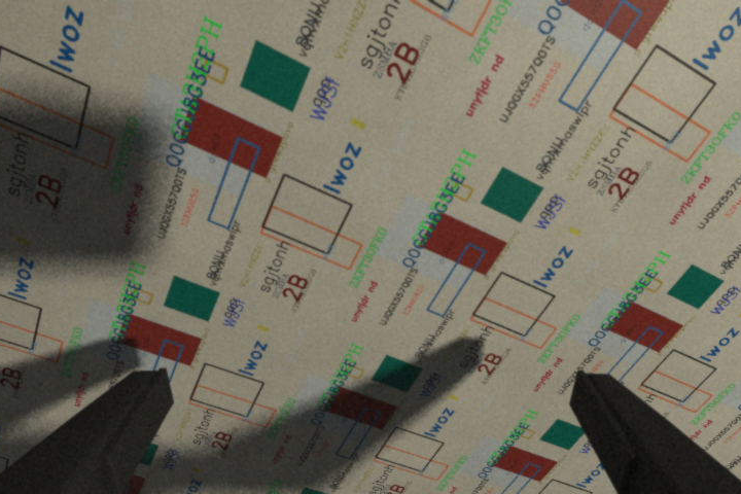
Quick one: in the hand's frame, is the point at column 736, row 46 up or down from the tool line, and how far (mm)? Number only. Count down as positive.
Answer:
-63
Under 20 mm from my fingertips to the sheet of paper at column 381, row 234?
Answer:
no
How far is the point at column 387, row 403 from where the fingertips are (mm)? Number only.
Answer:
39
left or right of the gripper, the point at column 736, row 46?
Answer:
right
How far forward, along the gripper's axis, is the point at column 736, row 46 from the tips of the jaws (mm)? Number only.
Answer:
26
